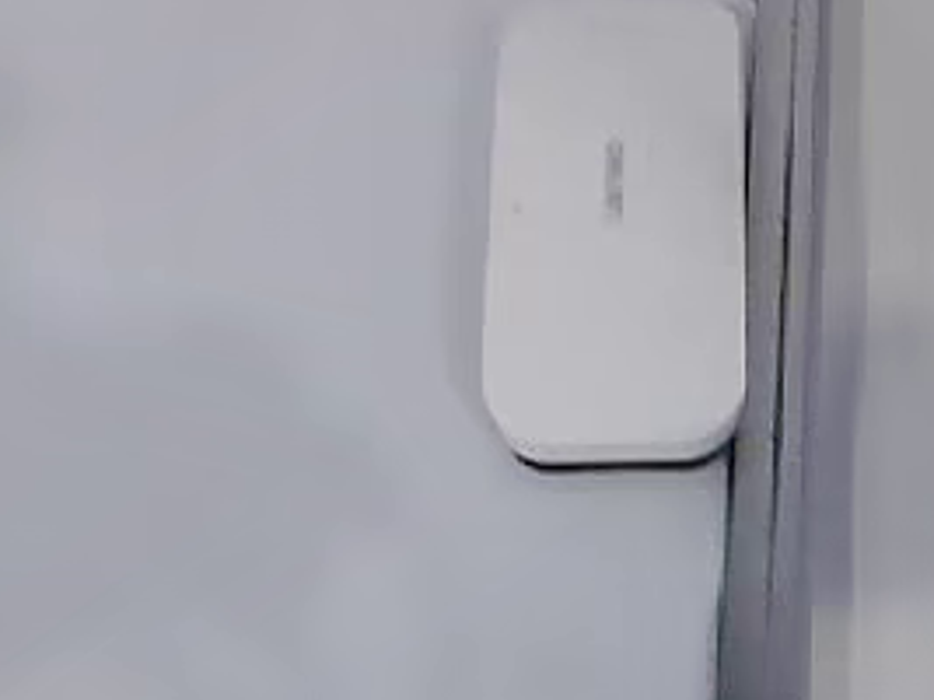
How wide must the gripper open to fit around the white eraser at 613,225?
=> about 5.9 centimeters
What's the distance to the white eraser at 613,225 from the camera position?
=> about 40.2 centimeters
